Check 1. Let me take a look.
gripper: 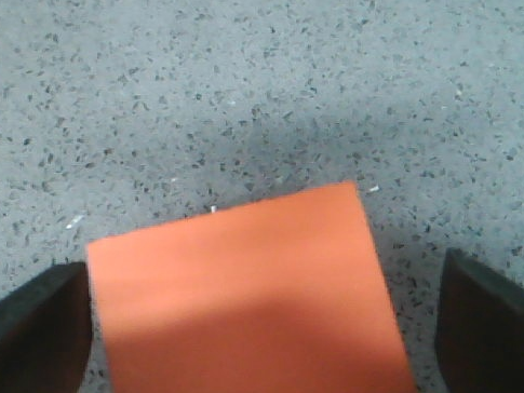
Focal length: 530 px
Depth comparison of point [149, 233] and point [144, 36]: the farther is point [144, 36].
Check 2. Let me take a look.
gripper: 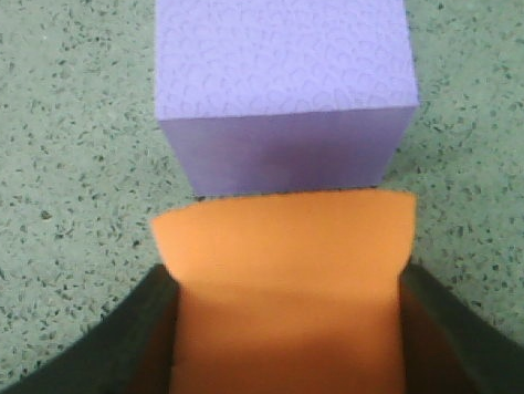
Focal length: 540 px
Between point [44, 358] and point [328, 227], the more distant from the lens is point [44, 358].
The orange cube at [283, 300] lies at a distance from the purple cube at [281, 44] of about 0.06 metres.
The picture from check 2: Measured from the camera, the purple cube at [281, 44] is 0.13 metres away.
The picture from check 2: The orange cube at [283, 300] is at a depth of 0.11 metres.
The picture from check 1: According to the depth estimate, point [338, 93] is 0.19 metres from the camera.
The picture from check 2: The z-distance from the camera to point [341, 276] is 0.11 metres.
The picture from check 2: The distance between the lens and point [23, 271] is 0.18 metres.
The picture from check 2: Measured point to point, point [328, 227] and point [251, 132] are 0.03 metres apart.
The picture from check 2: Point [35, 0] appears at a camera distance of 0.21 metres.
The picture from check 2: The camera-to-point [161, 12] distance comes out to 0.13 metres.
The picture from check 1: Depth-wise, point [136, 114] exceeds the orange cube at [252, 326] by 0.07 metres.
